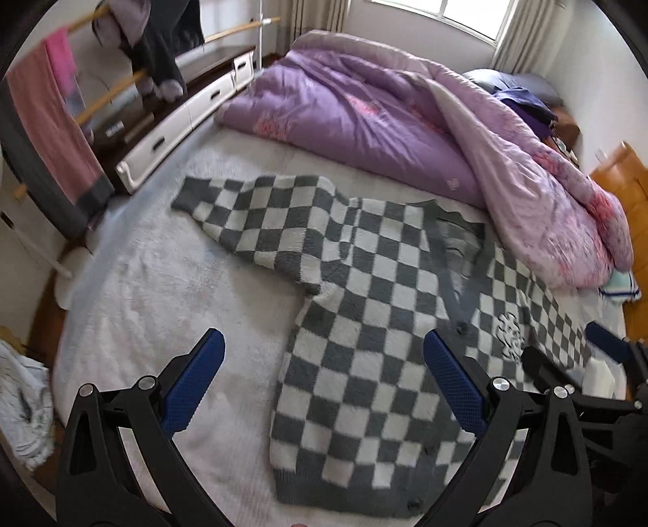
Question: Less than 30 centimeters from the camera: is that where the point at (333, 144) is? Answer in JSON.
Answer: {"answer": false}

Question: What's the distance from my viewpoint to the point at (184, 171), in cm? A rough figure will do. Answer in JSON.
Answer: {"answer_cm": 52}

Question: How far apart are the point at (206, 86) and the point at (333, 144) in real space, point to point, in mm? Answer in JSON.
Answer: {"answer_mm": 1347}

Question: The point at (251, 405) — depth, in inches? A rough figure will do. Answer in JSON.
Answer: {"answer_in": 13}

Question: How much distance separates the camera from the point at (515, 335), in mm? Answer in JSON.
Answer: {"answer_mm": 427}

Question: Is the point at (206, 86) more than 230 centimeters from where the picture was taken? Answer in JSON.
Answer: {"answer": false}

